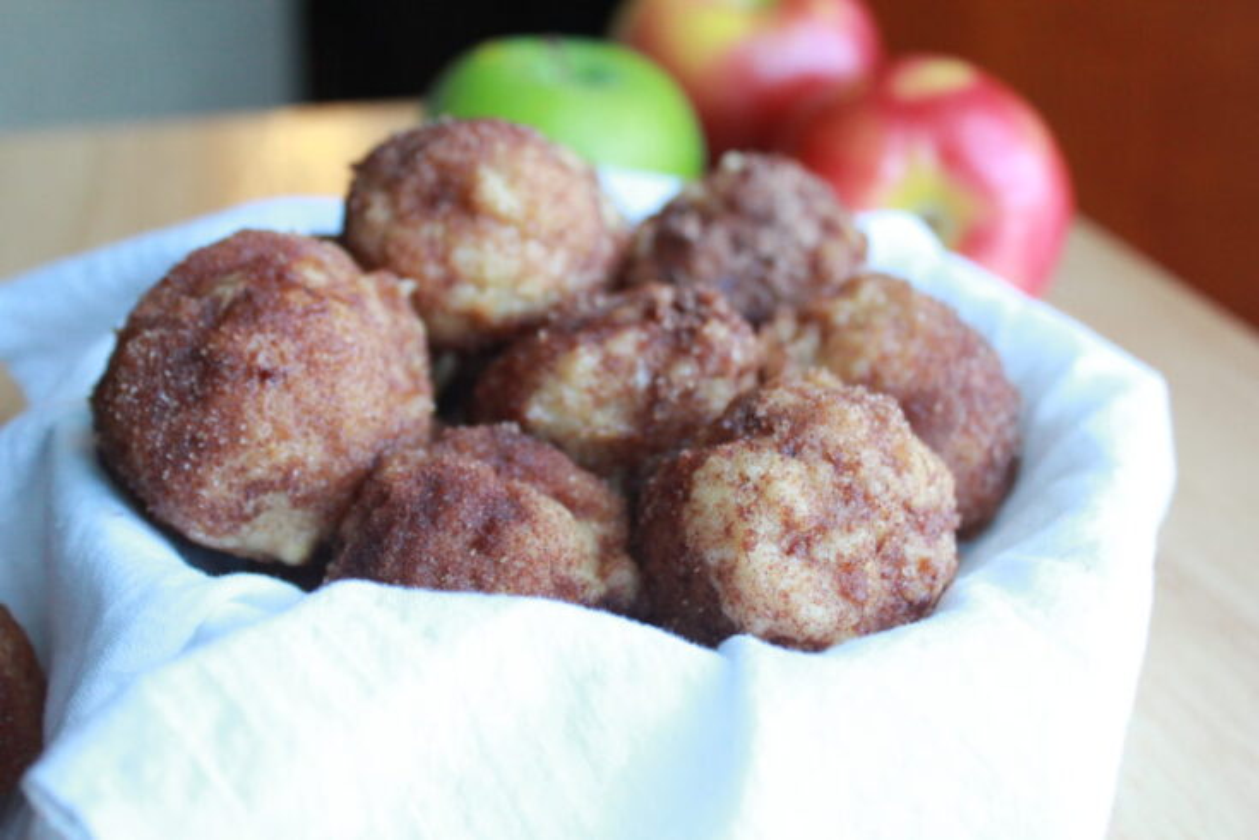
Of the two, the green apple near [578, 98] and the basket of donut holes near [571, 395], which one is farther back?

The green apple is the more distant one.

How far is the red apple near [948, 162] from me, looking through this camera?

It's roughly 51.1 cm from the lens.

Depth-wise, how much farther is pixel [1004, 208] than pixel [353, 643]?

22.5 cm behind.

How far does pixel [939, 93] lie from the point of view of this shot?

It's 51.9 cm away.

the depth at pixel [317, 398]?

Looks like 32.3 cm.

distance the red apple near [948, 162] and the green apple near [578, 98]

About 9.9 cm, straight-line.

